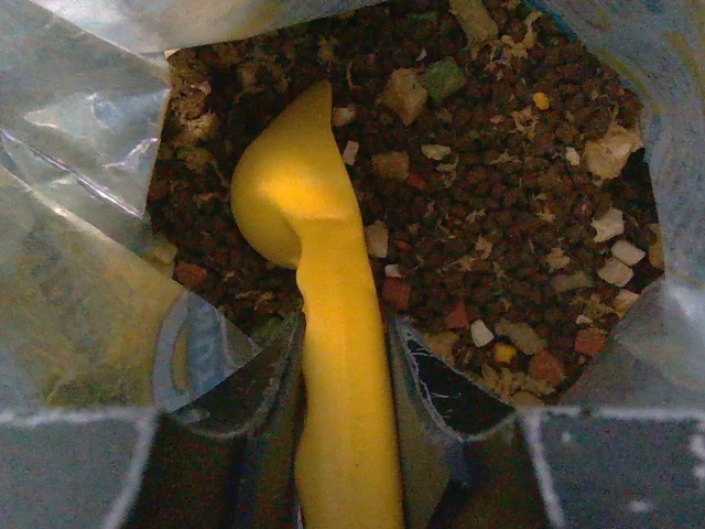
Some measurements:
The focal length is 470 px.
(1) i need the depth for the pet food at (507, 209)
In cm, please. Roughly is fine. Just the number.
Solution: 19
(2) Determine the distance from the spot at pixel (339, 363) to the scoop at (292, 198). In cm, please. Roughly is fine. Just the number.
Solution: 6
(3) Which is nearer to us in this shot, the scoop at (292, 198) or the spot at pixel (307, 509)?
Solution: spot at pixel (307, 509)
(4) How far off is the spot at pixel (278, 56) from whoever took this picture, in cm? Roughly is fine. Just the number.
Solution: 18
